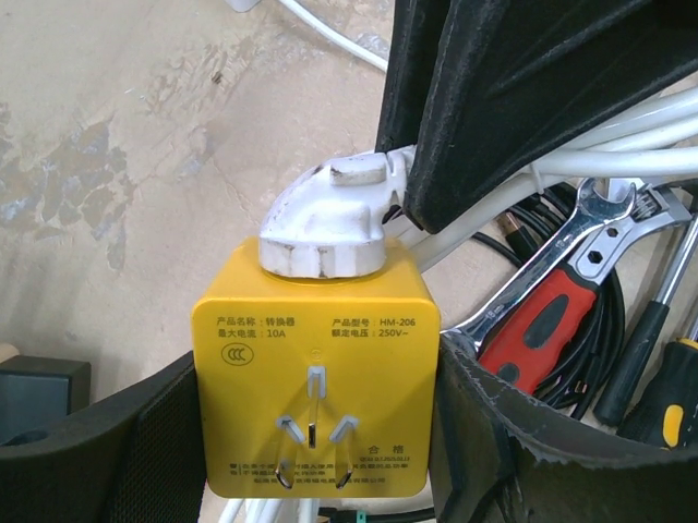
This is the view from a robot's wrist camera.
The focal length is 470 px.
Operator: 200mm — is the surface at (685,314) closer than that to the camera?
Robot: No
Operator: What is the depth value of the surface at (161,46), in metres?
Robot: 0.363m.
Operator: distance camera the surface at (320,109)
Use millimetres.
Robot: Maybe 343mm.
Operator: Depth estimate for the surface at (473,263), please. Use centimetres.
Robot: Roughly 31.1cm from the viewpoint.
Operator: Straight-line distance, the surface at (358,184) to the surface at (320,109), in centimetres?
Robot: Approximately 24.6cm.
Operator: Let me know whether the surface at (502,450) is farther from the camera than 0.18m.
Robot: No
